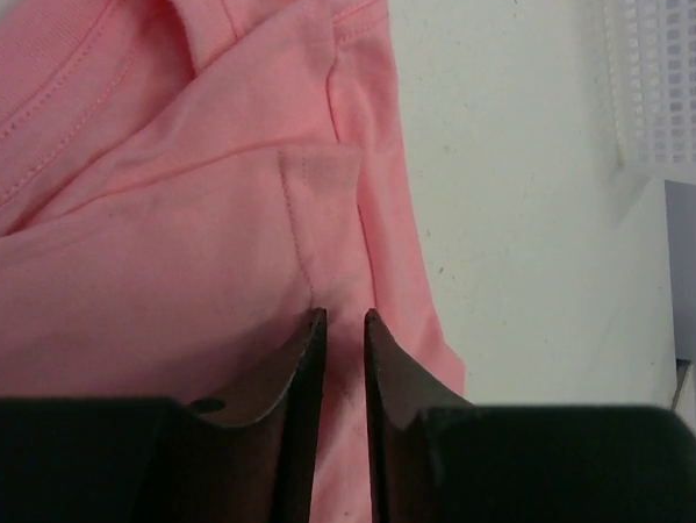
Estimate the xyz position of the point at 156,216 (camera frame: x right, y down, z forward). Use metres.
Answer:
(-0.048, -0.011, 0.114)

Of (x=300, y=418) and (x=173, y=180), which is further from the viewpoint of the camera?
(x=173, y=180)

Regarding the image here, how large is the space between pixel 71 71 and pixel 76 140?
0.050ft

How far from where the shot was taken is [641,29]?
1.093ft

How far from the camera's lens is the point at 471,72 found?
22.3 cm

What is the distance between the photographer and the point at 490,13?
9.23 inches

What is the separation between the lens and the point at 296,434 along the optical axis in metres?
0.09

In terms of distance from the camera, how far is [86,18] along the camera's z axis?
104 millimetres

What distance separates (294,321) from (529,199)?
0.19 m

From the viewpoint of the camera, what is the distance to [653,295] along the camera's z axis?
53.6 centimetres

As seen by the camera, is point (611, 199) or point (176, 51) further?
point (611, 199)

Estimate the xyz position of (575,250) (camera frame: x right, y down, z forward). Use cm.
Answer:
(17.4, -0.8, 33.8)

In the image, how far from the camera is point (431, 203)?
0.20 meters

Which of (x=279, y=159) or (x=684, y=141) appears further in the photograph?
(x=684, y=141)

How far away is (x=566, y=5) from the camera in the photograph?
0.998ft

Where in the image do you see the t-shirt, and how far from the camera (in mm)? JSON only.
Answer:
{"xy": [184, 201], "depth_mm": 118}

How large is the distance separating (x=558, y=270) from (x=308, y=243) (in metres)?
0.23
